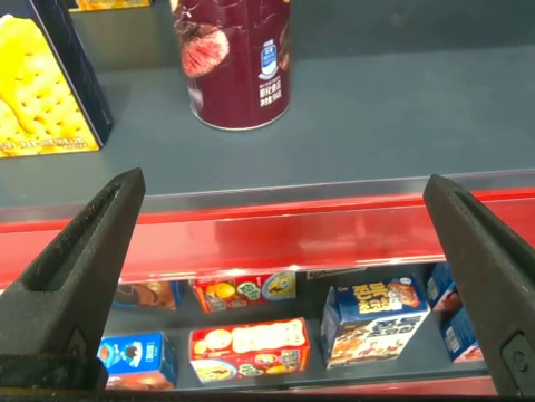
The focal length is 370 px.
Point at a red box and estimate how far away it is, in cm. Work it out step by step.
Location: (244, 351)
Edge pixels: (189, 357), (308, 344)
Span in pixels = sqrt((308 - 189)^2 + (357 - 344)^2) = 120 px
Real span ≈ 15.0 cm
Depth = focal length * real span / span in pixels = 370 * 15.0 / 120 = 46.2 cm
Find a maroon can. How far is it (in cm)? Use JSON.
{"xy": [231, 31], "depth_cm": 18.7}
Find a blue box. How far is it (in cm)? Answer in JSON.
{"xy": [378, 308], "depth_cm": 41.8}
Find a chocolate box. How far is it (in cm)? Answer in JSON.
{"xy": [1, 95], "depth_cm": 19.7}
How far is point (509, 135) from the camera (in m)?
0.218
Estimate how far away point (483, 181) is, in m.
0.202
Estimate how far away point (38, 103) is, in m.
0.202
